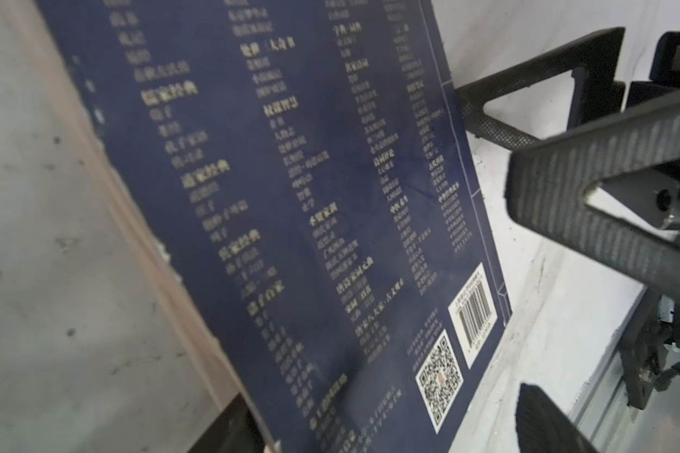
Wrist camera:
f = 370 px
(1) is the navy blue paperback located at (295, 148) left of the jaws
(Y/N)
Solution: Y
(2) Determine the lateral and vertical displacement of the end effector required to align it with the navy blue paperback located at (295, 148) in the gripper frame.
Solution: 2.3 cm left / 5.4 cm up
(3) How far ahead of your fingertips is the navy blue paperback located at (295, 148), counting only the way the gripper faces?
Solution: 2.9 cm
